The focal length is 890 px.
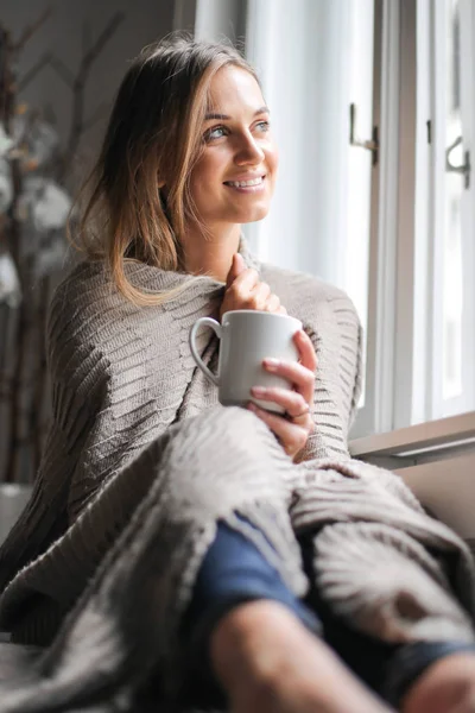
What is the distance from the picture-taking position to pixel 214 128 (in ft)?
3.98

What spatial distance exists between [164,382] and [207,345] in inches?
2.8

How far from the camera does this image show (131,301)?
116 centimetres

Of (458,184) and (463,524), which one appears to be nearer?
(463,524)

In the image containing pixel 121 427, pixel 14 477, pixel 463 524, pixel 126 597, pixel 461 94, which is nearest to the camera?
pixel 126 597

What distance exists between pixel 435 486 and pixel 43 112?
210 centimetres

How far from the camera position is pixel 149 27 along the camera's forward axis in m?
2.63

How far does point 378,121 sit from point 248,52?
1.20 ft

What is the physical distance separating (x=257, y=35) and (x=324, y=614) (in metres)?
1.30

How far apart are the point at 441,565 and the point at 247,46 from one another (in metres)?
1.24

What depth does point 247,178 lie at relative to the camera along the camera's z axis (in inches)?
47.6

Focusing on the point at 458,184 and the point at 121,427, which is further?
the point at 458,184

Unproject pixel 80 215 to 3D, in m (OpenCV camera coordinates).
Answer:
(-0.25, -0.23, 1.42)

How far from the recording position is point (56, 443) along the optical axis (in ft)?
3.80

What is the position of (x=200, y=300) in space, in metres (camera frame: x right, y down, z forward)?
(-0.05, -0.07, 1.16)

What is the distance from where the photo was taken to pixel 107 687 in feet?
2.02

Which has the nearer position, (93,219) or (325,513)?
(325,513)

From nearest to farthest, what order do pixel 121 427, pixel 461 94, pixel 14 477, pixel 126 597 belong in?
pixel 126 597 → pixel 121 427 → pixel 461 94 → pixel 14 477

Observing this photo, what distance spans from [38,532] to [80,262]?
0.39 m

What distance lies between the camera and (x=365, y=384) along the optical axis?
4.62ft

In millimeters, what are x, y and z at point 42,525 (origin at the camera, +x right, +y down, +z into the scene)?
(-253, 219, 1146)

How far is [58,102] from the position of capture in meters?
2.67

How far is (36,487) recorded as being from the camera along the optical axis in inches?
46.3
